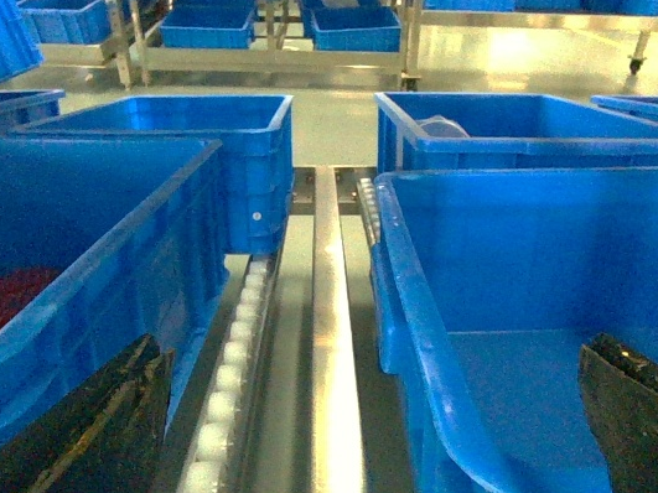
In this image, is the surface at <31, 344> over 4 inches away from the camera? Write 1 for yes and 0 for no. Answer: 1
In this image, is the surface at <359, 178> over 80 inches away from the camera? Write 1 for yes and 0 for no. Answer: 0
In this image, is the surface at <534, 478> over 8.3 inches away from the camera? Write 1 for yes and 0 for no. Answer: 0
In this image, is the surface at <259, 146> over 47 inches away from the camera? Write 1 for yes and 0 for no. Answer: 0
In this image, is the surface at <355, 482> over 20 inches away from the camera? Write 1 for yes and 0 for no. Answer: 0
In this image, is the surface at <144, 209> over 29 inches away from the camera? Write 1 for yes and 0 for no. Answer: 0
